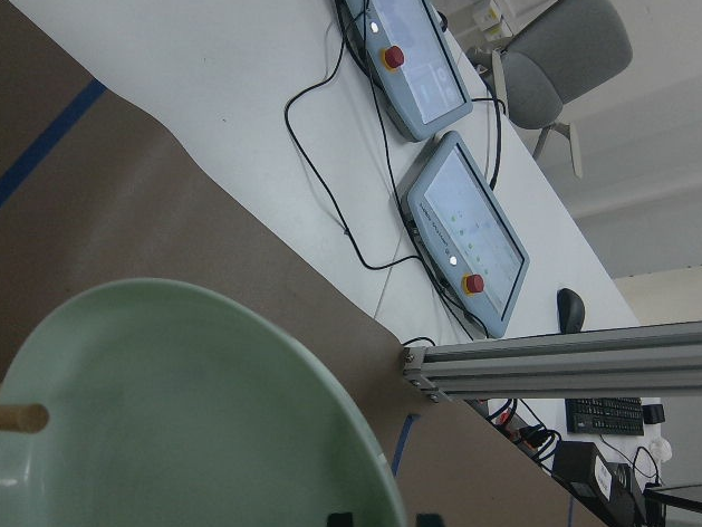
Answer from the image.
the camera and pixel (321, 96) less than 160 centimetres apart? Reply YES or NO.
YES
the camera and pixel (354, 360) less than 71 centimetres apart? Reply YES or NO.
YES
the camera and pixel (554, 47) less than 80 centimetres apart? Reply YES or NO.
NO
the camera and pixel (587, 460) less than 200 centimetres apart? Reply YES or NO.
YES
